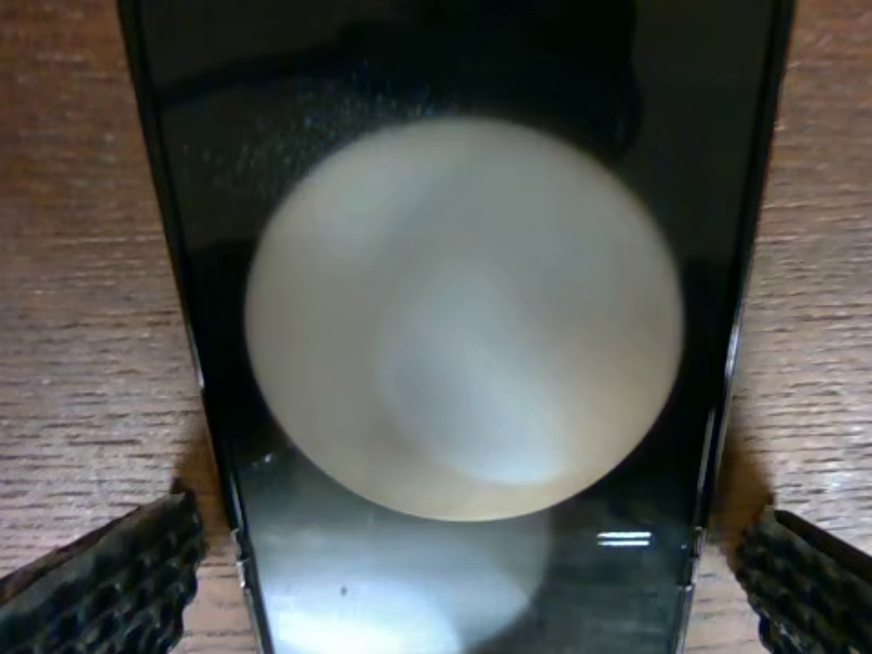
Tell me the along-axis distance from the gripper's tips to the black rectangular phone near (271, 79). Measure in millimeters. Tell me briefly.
The axial distance from the jaws to the black rectangular phone near (271, 79) is 6 mm.
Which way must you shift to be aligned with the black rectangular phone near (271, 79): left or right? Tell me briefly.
In this image, the black rectangular phone near (271, 79) sits on the gripper's left.
